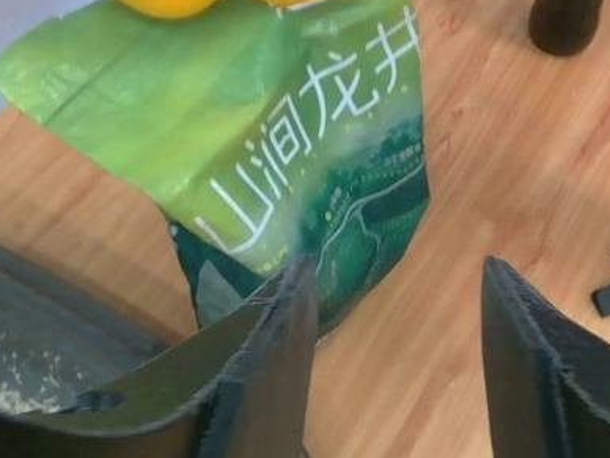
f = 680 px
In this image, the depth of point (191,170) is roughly 32.2 cm.
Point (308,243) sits 38.2 cm from the camera.
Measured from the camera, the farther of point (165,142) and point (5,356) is point (5,356).
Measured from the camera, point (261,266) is 35.7 cm away.
